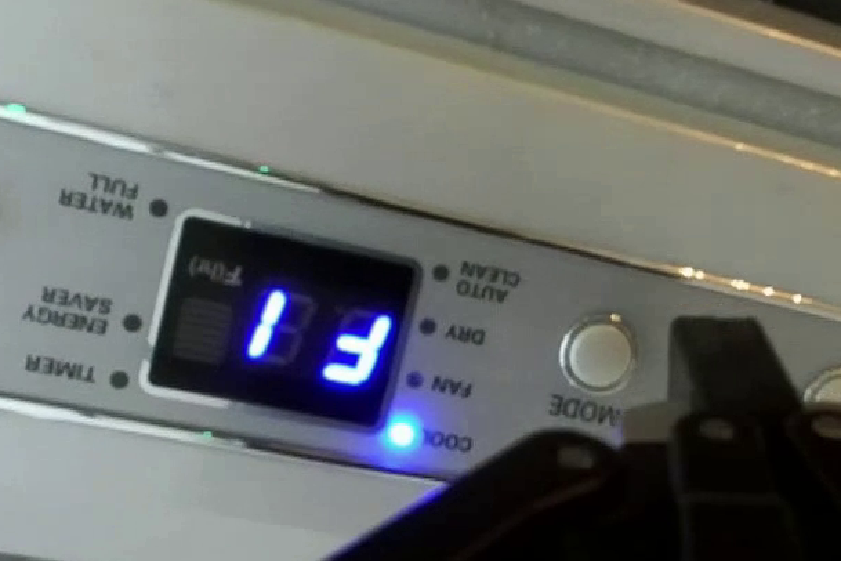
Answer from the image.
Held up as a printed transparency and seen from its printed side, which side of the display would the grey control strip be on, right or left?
left
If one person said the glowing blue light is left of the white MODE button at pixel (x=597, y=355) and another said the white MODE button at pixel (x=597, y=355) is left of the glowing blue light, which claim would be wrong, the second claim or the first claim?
the second claim
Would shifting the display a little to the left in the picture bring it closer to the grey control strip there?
yes
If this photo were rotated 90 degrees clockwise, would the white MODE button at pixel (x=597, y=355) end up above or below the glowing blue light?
below
